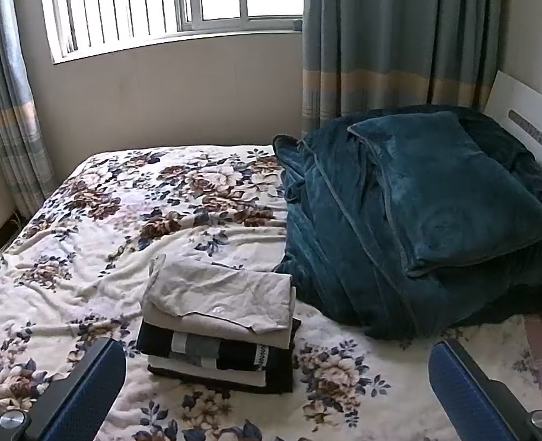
Please tell me the depth of point (448, 155) as seen from the camera. About 37.2 inches.
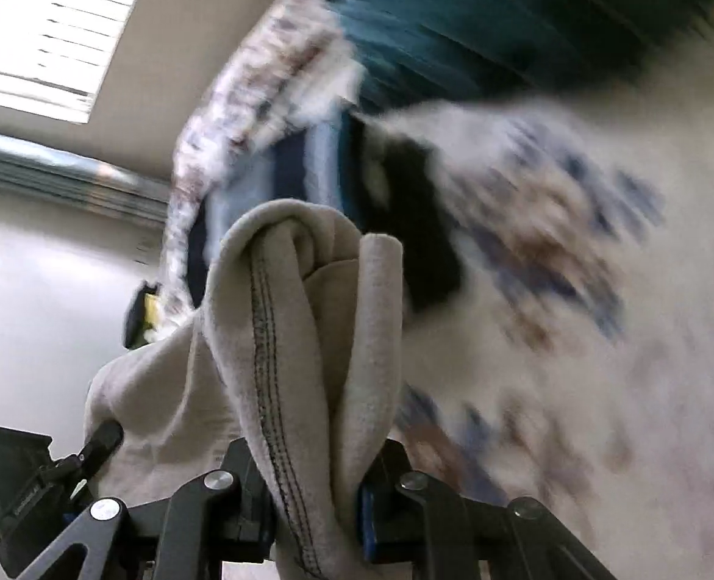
Please tell me the depth of point (403, 542) as seen from the camera. About 2.6 inches.
